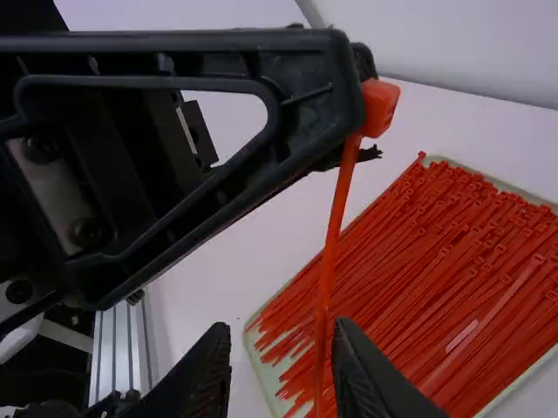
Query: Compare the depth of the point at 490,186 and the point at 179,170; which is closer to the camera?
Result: The point at 179,170
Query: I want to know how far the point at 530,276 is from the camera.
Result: About 311 mm
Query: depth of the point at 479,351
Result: About 303 mm
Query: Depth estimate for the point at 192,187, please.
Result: About 94 mm
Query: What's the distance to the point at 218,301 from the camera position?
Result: About 568 mm
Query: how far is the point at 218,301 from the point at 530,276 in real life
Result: About 430 mm
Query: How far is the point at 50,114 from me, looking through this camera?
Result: About 69 mm
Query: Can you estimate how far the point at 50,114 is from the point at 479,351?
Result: About 356 mm
